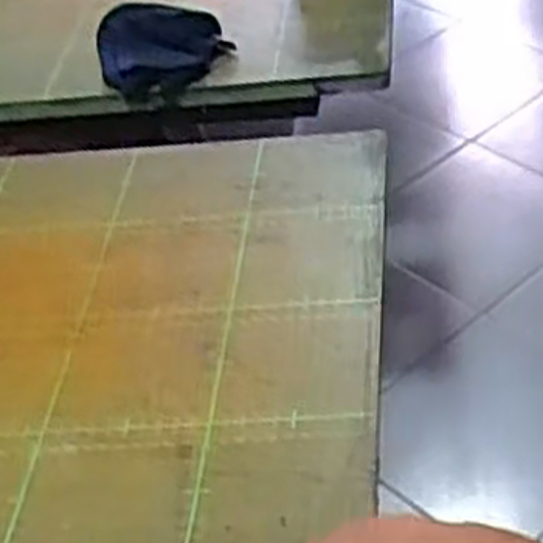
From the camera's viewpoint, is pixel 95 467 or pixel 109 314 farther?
pixel 109 314

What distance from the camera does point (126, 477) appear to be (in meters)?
0.66

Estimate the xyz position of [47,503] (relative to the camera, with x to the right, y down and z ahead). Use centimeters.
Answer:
(-12.4, 13.0, 64.8)

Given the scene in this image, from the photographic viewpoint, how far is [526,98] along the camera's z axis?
8.620ft

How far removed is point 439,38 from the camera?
2718 millimetres

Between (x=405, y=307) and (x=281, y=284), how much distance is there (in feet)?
4.08

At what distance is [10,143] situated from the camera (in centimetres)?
103.3

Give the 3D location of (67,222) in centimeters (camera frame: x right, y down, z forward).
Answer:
(-14.8, -3.6, 84.1)

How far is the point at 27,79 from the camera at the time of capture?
3.393ft

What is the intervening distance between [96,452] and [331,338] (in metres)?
0.16

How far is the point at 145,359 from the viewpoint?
0.72 m

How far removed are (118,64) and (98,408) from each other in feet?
1.30

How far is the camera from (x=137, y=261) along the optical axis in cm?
79.6

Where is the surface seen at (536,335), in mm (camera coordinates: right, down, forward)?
(464, 113, 1939)

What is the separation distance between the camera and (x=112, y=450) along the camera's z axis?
0.67m

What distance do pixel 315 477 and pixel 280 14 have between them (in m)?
0.54

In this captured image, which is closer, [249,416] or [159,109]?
[249,416]

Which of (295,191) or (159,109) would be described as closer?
(295,191)

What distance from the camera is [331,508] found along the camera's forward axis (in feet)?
1.99

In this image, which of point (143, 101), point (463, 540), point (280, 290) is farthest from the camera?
point (143, 101)

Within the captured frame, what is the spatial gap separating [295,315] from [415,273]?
53.99 inches

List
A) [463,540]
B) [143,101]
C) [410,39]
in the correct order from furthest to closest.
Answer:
[410,39], [143,101], [463,540]

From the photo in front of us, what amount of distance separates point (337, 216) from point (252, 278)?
0.09 metres
